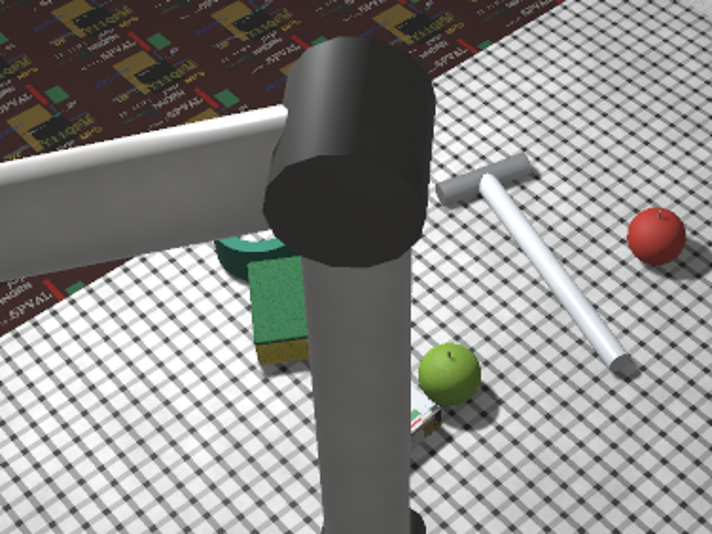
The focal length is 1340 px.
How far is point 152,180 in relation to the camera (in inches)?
27.64

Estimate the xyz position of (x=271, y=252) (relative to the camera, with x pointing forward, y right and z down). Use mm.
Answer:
(1427, -89, -15)

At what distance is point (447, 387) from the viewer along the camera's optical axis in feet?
4.237

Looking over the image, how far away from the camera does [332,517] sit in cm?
94.6

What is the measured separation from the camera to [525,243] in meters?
1.440

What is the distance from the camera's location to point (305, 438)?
1318 millimetres

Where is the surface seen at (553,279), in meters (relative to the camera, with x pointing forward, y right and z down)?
(1.401, 0.208, 0.013)

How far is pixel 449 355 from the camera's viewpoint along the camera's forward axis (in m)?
1.296

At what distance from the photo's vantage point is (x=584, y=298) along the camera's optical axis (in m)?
1.379

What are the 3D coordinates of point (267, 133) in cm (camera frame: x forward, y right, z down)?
(69.1, -4.5, -6.8)

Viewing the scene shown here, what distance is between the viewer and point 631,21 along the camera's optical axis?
1.711 metres

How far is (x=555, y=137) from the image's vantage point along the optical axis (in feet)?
5.175
